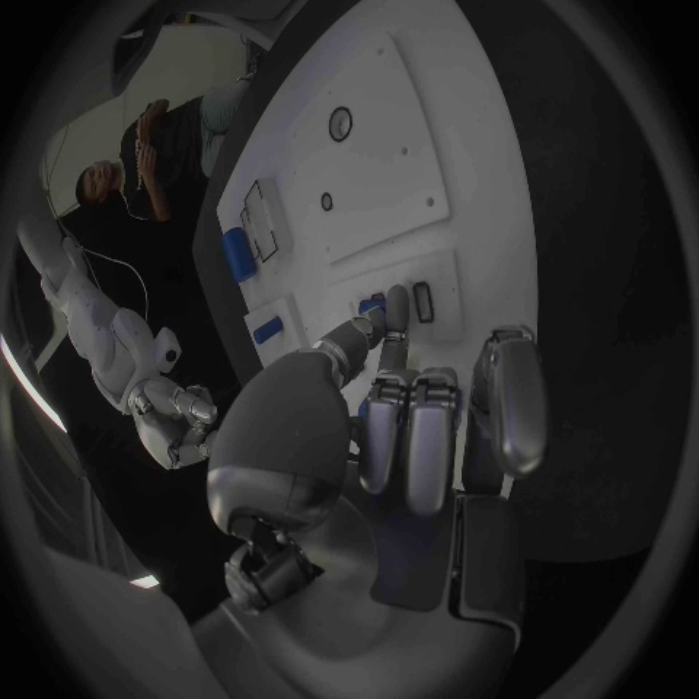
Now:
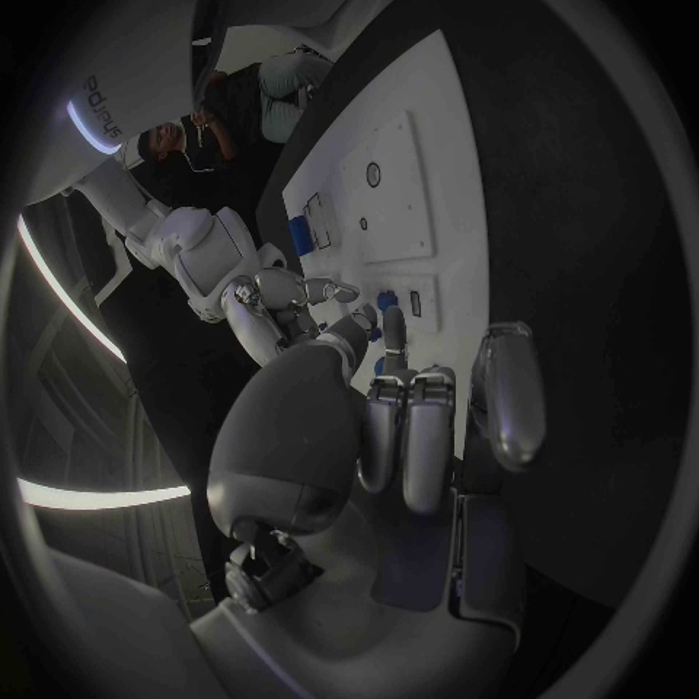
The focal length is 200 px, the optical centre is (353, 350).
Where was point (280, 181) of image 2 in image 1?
[214, 196]
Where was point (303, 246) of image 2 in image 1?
[242, 268]
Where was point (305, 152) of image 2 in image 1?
[242, 144]
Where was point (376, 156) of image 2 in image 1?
[344, 98]
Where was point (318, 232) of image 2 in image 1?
[260, 239]
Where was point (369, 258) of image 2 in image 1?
[337, 252]
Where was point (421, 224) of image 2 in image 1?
[427, 172]
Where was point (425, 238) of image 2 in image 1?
[436, 190]
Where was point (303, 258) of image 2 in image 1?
[244, 284]
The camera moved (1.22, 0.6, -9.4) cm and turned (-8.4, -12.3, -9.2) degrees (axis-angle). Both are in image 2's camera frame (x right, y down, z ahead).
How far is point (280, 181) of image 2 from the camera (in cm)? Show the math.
In image 1: (214, 196)
Lens distortion: too large to triangulate
Estimated depth ≈ 36.7 cm
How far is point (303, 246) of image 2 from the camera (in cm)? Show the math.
In image 1: (242, 268)
Lens distortion: too large to triangulate
Estimated depth ≈ 33.8 cm
